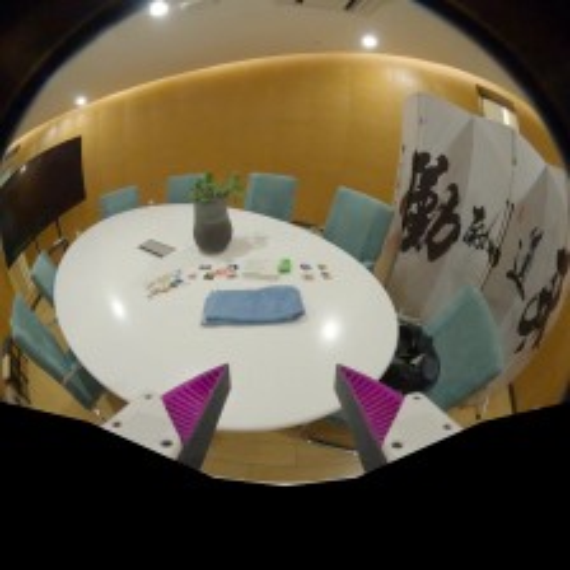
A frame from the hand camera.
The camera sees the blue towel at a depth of 80.1 centimetres.
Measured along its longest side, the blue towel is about 35.4 centimetres.
